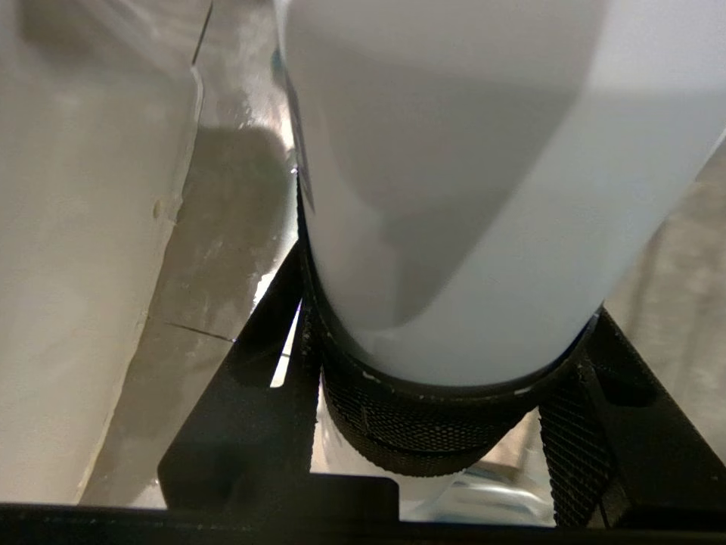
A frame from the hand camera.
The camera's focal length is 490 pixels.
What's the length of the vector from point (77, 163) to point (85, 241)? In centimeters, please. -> 6.5
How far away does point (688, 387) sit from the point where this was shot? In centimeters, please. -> 48.2
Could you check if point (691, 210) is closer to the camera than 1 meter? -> Yes.
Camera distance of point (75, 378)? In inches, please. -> 16.7
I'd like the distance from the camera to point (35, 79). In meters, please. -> 0.399
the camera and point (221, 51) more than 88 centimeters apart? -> No.
